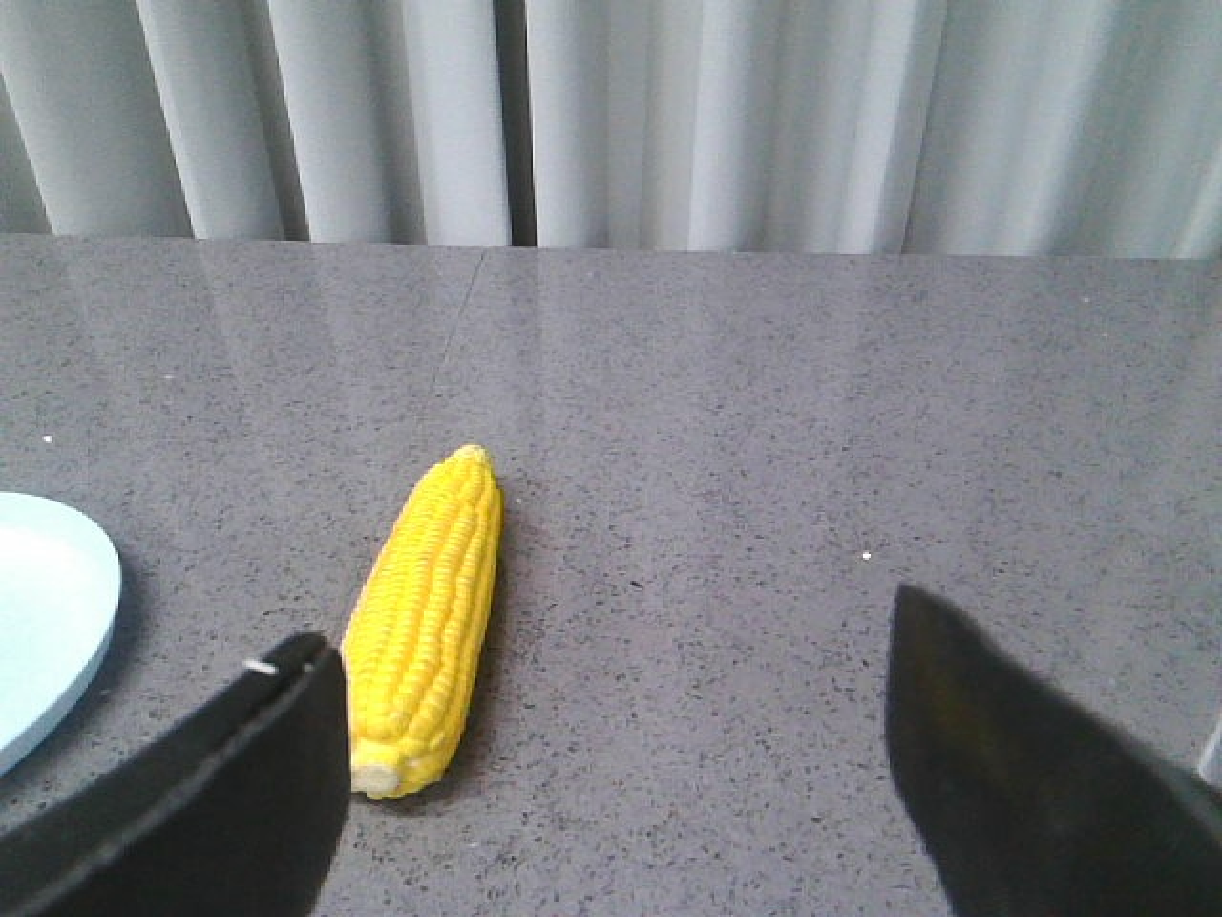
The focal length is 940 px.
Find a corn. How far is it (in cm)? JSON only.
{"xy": [417, 625], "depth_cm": 33.0}
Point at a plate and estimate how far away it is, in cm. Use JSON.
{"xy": [62, 574], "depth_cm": 40.5}
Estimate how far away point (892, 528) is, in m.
0.44
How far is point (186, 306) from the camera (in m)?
0.63
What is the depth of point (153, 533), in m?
0.44
